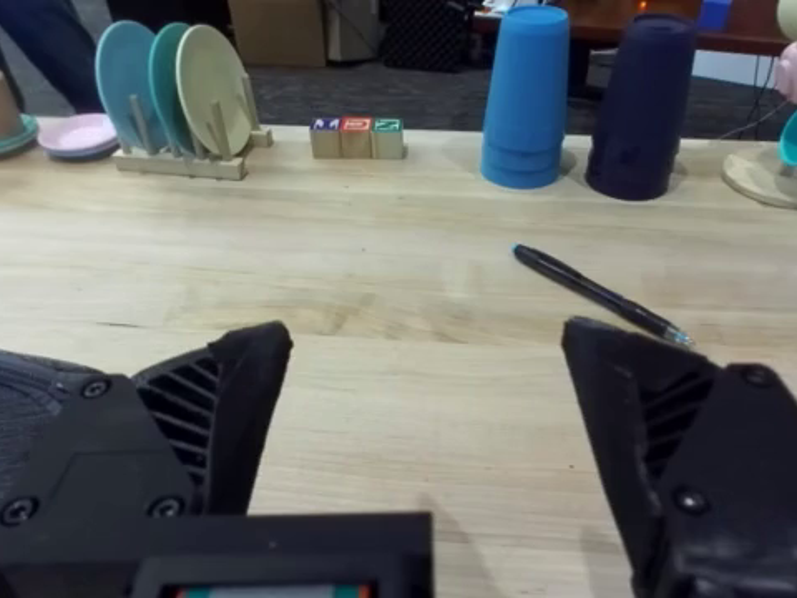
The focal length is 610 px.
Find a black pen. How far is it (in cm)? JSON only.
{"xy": [535, 258], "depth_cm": 45.7}
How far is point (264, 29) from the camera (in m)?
3.05
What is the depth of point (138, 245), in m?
0.48
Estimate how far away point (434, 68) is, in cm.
310.3
